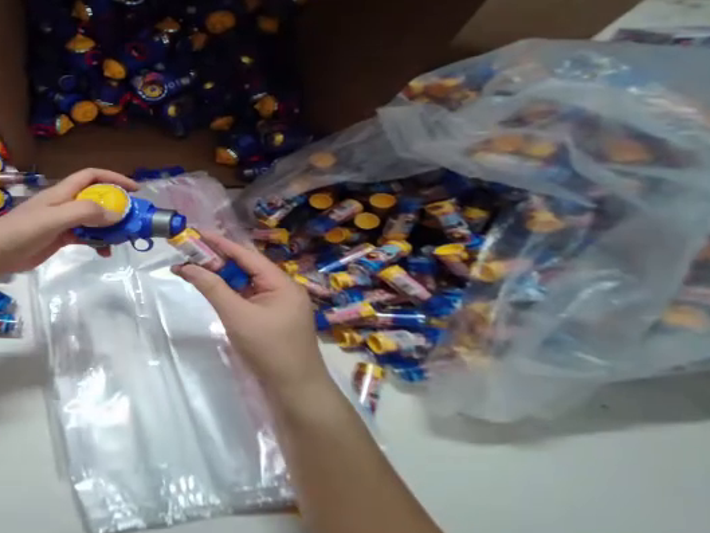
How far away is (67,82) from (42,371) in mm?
452

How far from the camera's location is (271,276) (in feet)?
1.029

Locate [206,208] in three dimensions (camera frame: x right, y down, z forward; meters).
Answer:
(-0.144, -0.079, 0.504)

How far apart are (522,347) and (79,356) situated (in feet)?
1.193

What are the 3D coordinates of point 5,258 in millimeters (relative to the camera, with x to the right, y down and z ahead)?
(-198, 7, 220)

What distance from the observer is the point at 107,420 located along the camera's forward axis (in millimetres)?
367

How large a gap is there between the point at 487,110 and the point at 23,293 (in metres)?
0.464

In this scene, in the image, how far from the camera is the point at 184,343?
439 mm

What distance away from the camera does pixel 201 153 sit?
574 mm

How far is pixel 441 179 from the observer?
1.811 ft

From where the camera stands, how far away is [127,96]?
0.474 meters

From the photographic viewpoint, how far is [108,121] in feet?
1.698

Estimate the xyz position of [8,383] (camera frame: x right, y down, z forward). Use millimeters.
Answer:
(-283, 161, 339)

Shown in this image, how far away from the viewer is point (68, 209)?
22.9 centimetres

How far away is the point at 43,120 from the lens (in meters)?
0.448
